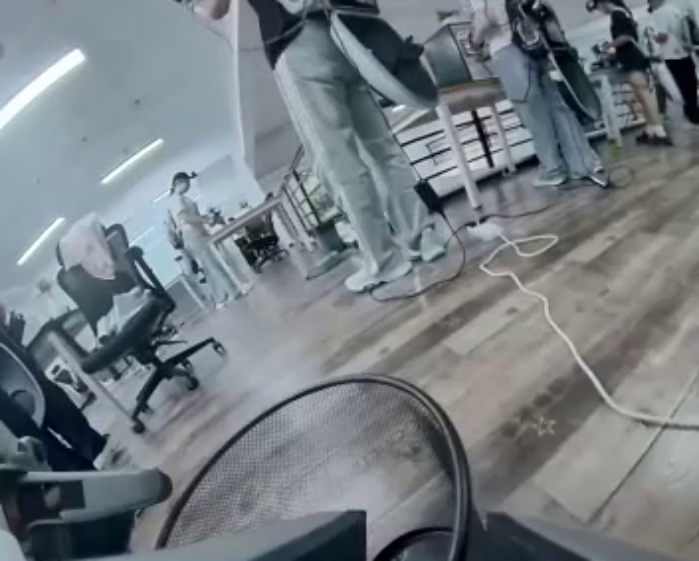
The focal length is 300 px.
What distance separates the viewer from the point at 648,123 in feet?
6.359

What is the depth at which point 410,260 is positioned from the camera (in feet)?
4.502

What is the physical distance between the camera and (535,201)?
1457 mm

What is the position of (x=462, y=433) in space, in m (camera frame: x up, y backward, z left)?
(-0.242, -0.412, -0.177)

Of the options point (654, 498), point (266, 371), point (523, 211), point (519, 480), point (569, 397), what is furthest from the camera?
point (523, 211)

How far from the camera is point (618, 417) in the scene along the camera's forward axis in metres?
0.277

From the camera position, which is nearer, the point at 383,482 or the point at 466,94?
the point at 383,482

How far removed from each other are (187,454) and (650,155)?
10.473 feet

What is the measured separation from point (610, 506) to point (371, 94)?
4.515ft

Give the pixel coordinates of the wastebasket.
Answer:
(303,464)

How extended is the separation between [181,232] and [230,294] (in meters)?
0.930

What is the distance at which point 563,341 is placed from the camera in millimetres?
470

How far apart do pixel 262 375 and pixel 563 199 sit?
1.626 metres

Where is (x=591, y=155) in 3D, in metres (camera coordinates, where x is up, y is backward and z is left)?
(0.845, -1.433, -1.354)

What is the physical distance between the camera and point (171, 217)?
141.85 inches

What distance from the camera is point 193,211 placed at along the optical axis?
367.8cm

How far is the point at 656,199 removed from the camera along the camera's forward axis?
85.5cm

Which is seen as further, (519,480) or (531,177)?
(531,177)
